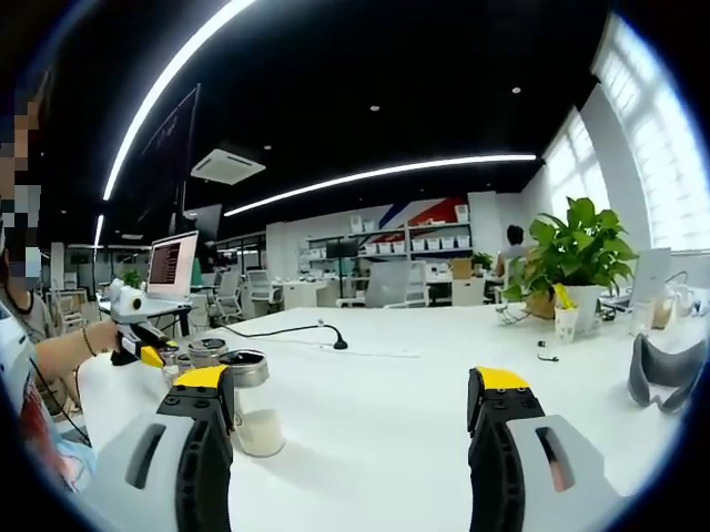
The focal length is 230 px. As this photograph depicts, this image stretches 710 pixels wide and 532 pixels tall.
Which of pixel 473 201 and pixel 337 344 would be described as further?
pixel 473 201

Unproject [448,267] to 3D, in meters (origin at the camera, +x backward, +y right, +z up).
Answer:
(-3.223, 1.395, -0.033)

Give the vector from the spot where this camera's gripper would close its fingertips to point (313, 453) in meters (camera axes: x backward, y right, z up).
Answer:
(-0.070, -0.056, -0.156)

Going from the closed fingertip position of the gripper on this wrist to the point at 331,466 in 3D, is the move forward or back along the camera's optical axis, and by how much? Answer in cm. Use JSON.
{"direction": "forward", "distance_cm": 5.0}

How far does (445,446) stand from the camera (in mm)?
190

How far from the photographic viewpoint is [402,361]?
469mm

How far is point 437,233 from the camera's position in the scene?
4896 mm

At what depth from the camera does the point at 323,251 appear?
533.7 centimetres

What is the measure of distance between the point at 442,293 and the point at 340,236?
2918mm

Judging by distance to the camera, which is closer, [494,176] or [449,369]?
[449,369]

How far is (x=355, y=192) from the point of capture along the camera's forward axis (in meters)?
5.055

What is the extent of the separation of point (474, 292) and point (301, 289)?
2.560 meters

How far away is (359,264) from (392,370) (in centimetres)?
518.9

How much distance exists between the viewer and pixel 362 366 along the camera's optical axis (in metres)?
0.461

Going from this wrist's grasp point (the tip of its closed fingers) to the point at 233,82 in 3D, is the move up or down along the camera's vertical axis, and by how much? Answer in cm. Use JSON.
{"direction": "up", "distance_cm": 172.2}

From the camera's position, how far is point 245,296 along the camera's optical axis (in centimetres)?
385.6

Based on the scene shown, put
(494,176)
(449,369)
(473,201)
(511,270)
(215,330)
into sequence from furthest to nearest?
(473,201) → (494,176) → (215,330) → (511,270) → (449,369)

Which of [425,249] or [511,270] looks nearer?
[511,270]

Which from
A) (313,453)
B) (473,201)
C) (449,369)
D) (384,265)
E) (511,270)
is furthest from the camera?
(473,201)

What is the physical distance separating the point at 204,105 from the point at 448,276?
3.570 m

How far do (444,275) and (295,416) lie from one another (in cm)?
303.4

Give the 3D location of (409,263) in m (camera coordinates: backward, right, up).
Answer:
(-1.899, 0.470, 0.018)

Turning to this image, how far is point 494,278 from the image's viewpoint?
245.1 cm

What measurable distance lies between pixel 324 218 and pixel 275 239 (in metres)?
1.279

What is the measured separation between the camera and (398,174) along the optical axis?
4.254m

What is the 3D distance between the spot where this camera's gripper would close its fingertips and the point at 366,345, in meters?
0.501

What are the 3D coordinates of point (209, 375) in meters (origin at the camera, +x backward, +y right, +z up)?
(-0.088, -0.069, -0.053)
